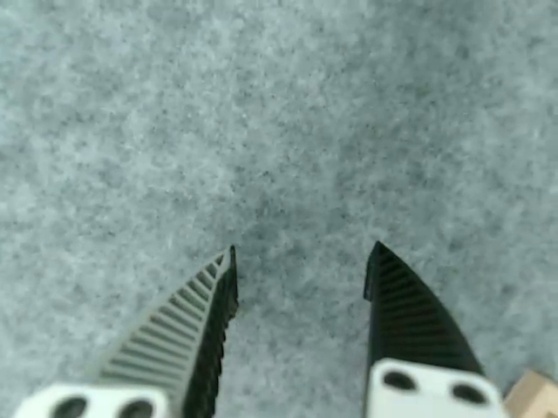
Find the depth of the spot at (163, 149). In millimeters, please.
~114 mm.
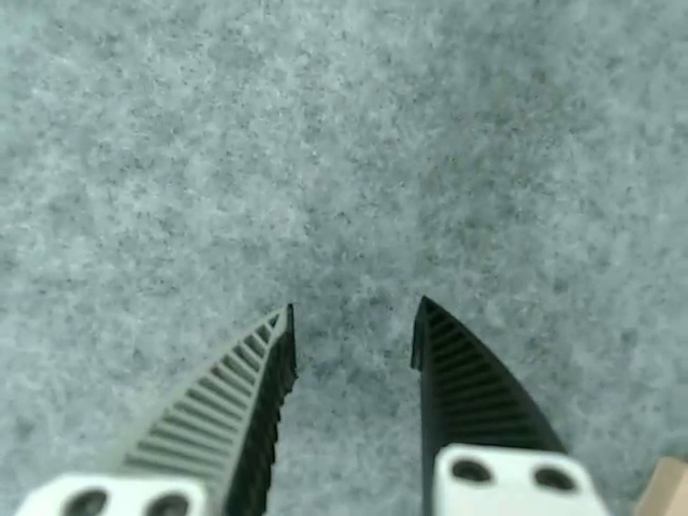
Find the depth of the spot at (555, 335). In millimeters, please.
~150 mm.
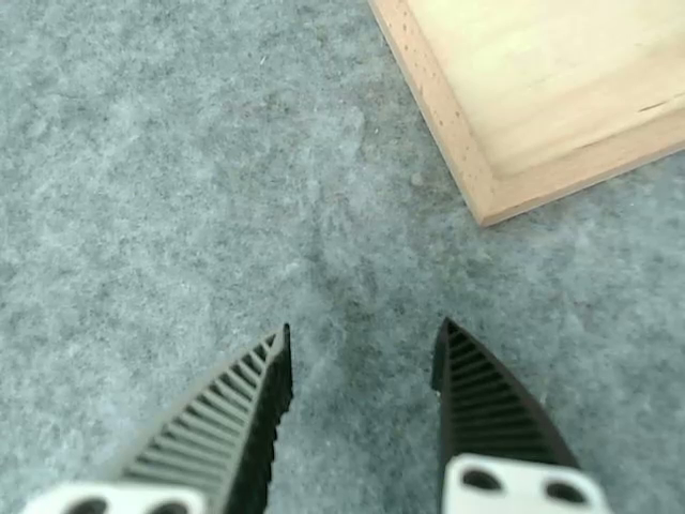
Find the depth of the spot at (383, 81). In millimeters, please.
~171 mm.
